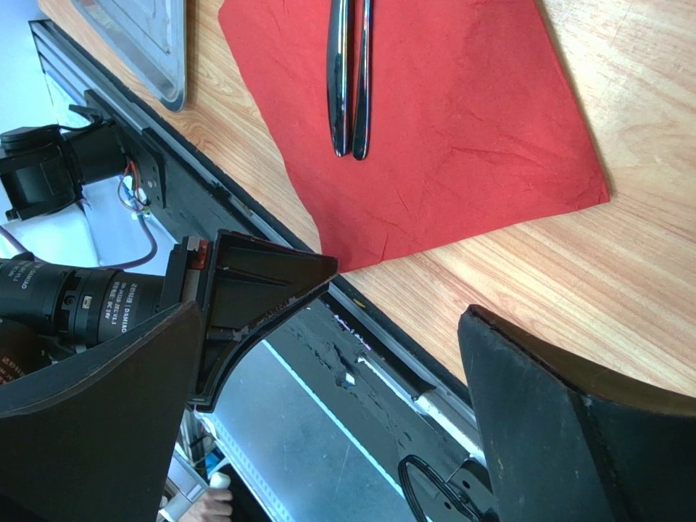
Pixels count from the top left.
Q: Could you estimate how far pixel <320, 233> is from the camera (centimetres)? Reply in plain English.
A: In camera coordinates, pixel <320, 233> has a depth of 34.0 centimetres.
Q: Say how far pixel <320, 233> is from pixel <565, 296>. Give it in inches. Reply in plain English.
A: In the real scene, pixel <320, 233> and pixel <565, 296> are separated by 6.9 inches, point to point.
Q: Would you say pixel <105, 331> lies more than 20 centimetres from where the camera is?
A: yep
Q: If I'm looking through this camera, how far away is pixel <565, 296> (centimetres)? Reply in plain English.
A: Along the camera's viewing axis, pixel <565, 296> is 21.9 centimetres out.
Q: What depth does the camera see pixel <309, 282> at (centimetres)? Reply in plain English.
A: Along the camera's viewing axis, pixel <309, 282> is 29.9 centimetres out.
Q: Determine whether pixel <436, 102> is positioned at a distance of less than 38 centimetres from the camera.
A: yep
